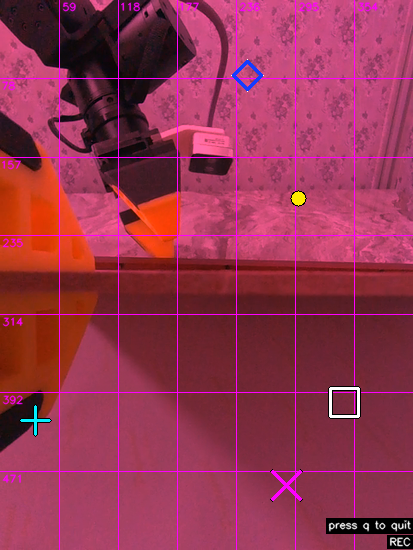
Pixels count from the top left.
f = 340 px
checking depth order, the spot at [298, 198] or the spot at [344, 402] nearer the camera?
spot at [344, 402]
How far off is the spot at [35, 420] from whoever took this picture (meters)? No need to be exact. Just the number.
0.06
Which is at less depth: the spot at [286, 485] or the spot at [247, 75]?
spot at [286, 485]
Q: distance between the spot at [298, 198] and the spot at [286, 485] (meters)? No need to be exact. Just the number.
0.55
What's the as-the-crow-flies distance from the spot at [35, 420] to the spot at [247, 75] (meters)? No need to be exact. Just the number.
0.74
